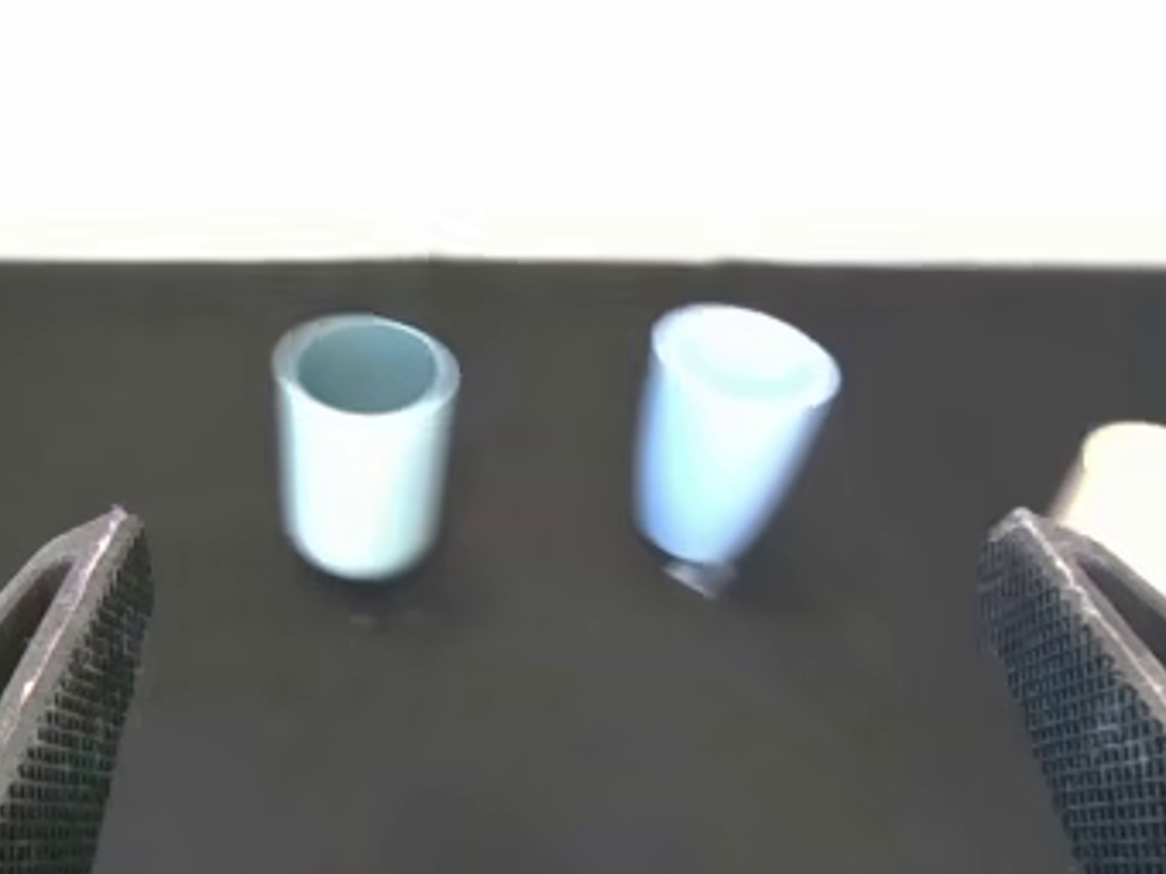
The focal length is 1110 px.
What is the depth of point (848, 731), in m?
0.479
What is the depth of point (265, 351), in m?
0.642
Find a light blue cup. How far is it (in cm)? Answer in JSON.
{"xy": [745, 409], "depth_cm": 46.3}
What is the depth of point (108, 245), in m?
0.690
